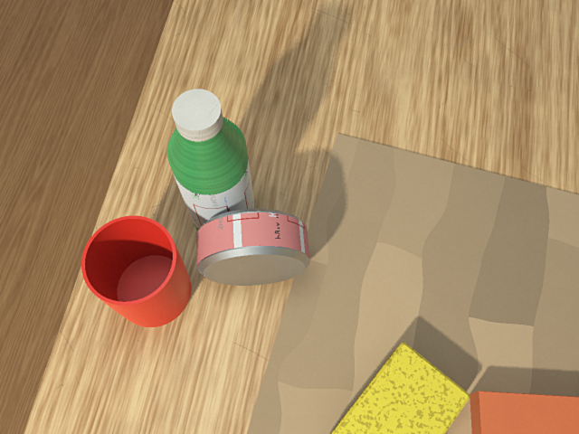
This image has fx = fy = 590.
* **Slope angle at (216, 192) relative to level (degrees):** 90
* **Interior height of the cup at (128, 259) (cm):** 7.6
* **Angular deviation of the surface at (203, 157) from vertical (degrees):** 24
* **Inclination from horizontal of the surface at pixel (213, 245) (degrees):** 40
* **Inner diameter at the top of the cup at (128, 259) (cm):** 6.1
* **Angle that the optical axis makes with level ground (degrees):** 68
